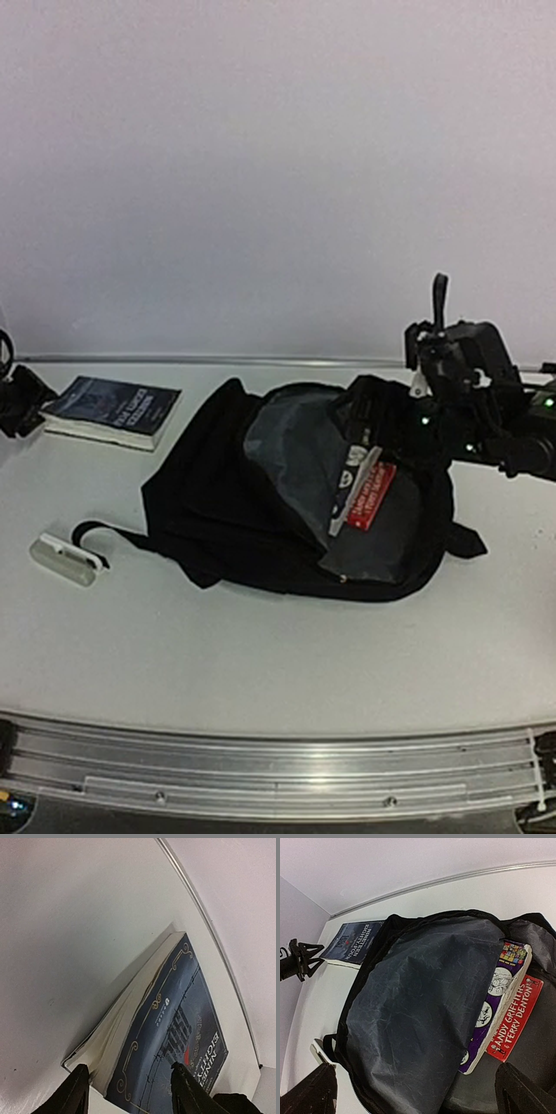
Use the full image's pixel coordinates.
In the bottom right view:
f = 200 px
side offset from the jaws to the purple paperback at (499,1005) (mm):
right by 102
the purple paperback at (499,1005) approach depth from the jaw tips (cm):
14.1
